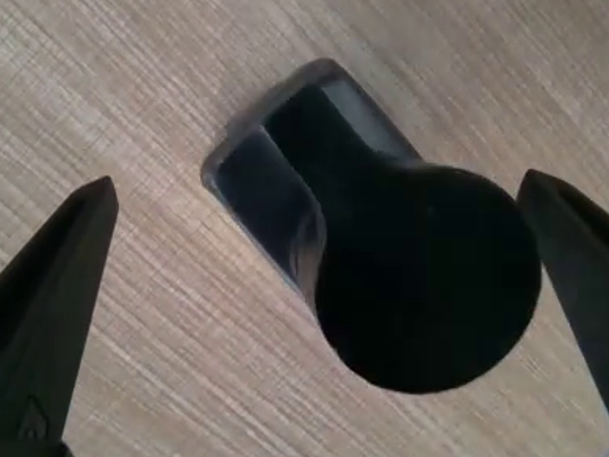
distance camera point x=57, y=17

It's about 17.0 centimetres away.

distance camera point x=399, y=113

It's about 19.5 centimetres away.

distance camera point x=465, y=443

It's about 23.1 centimetres away.

distance camera point x=11, y=140

It's about 17.5 centimetres away.

distance camera point x=166, y=334

It's about 19.9 centimetres away.

